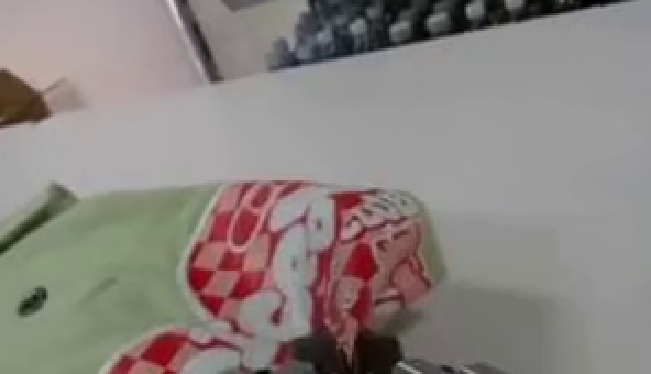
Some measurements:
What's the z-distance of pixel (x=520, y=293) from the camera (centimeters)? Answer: roughly 25.1 centimeters
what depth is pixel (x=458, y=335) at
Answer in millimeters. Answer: roughly 245 millimeters
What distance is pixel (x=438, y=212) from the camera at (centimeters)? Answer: roughly 31.5 centimeters
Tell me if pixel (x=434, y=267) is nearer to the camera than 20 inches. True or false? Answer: true
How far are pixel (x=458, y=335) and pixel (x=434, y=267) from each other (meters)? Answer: roughly 0.030 meters
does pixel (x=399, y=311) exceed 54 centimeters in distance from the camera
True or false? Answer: false
